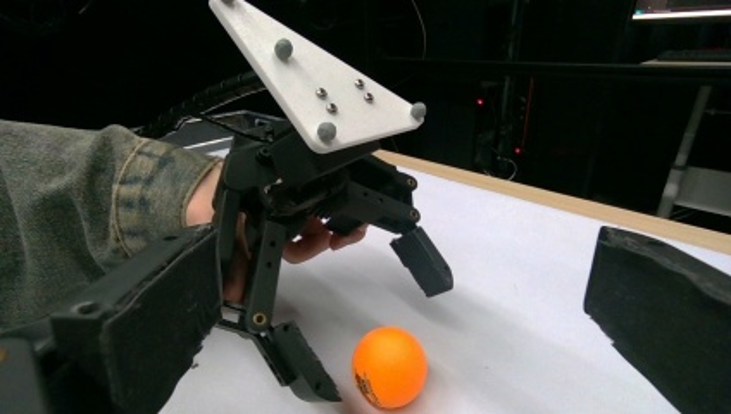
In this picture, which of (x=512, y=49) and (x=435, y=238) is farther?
(x=512, y=49)

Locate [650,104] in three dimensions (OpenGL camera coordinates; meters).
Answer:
(0.983, 0.352, -1.278)

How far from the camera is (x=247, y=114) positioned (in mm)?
575

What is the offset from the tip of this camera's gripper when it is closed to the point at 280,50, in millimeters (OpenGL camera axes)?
(-40, 64, -26)

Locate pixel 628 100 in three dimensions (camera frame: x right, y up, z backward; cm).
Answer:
(91.3, 36.6, -128.9)

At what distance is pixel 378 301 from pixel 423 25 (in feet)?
4.208

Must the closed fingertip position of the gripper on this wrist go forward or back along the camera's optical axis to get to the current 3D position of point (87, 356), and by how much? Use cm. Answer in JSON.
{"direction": "back", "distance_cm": 5.9}

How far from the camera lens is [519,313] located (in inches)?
10.30

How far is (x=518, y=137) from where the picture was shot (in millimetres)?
1485

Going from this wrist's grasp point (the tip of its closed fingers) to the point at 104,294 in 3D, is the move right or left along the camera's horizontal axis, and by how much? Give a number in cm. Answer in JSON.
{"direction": "left", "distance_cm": 4.9}

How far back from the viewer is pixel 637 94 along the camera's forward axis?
4.222 ft

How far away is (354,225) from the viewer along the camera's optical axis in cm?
23.9

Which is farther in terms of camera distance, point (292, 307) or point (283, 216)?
point (292, 307)

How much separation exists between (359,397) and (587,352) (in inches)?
5.53

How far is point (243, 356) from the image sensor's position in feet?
0.781

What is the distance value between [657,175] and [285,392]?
160.4 cm

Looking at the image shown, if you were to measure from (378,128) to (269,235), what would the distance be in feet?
0.228

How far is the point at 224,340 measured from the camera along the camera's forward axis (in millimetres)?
251

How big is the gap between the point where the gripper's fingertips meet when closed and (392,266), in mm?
216

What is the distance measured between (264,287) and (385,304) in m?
0.135

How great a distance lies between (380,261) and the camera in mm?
331

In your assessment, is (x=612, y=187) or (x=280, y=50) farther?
(x=612, y=187)

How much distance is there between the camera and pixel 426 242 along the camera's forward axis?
221 millimetres

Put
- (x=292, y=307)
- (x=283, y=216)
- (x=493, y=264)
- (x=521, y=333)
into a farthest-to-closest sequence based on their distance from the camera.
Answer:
1. (x=493, y=264)
2. (x=292, y=307)
3. (x=521, y=333)
4. (x=283, y=216)

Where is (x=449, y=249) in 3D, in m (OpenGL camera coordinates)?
(0.077, -0.039, -0.344)

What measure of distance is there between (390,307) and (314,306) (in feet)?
0.186

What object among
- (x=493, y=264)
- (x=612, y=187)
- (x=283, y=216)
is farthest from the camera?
(x=612, y=187)
